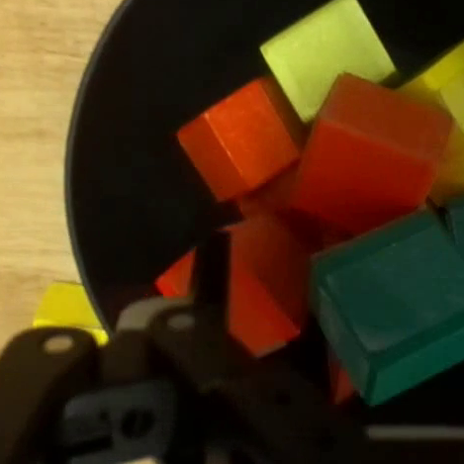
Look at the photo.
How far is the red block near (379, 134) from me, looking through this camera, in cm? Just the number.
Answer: 20.1
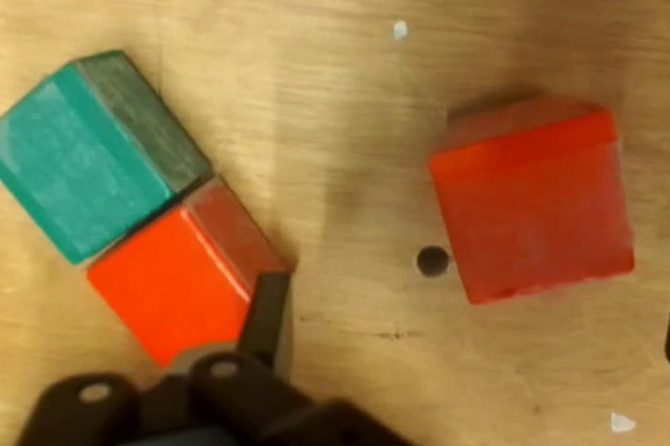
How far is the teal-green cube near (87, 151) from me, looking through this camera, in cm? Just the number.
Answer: 17.3
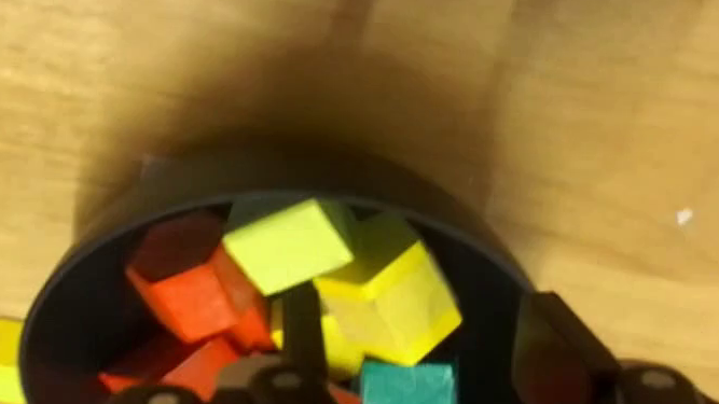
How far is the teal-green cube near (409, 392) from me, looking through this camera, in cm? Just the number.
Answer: 27.9
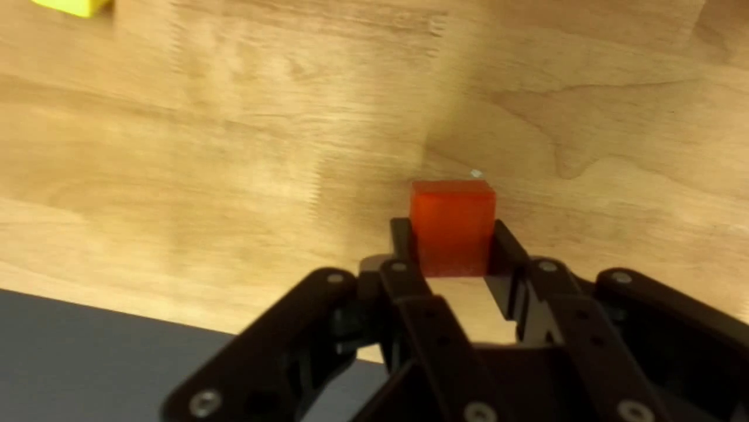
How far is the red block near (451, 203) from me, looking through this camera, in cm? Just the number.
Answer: 15.4
